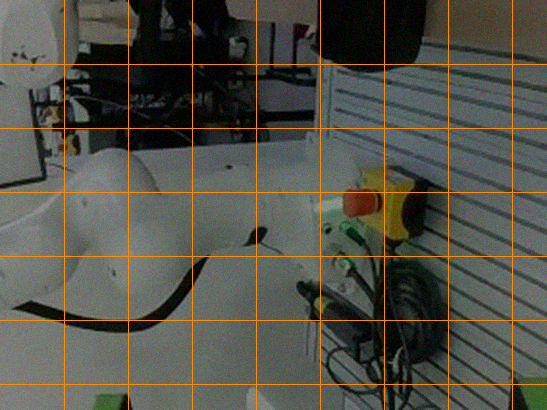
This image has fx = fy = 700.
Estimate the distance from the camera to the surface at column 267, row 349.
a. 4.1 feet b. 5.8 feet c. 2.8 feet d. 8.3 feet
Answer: b. 5.8 feet
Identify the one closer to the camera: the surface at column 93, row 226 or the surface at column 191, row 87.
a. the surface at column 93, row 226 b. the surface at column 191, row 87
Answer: a. the surface at column 93, row 226
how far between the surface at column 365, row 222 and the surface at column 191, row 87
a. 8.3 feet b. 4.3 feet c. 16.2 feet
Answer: a. 8.3 feet
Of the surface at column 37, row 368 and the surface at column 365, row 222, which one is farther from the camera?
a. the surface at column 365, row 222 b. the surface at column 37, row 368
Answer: b. the surface at column 37, row 368
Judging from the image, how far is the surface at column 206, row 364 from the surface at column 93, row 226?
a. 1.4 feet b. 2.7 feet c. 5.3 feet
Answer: b. 2.7 feet
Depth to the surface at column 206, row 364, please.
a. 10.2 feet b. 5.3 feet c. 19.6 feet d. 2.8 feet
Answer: b. 5.3 feet
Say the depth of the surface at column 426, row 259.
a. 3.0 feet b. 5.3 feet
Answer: a. 3.0 feet
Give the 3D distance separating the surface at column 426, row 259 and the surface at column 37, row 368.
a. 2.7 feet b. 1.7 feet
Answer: a. 2.7 feet
